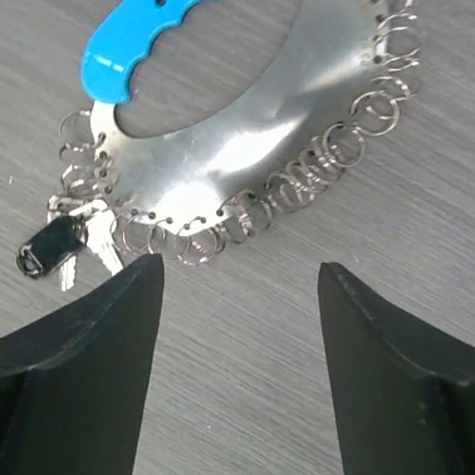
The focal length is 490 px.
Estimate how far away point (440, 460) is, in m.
0.062
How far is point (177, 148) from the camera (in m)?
0.256
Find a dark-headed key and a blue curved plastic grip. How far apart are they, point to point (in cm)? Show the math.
Dark-headed key: at (50, 248), depth ≈ 26.3 cm
Blue curved plastic grip: at (176, 11), depth ≈ 24.3 cm
Difference across the image ≈ 13.8 cm
Depth difference = 26.3 - 24.3 = 2.0 cm
Total distance = √(difference across the image² + depth difference²) = √(13.8² + 2.0²) = 13.9 cm
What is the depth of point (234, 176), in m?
0.256
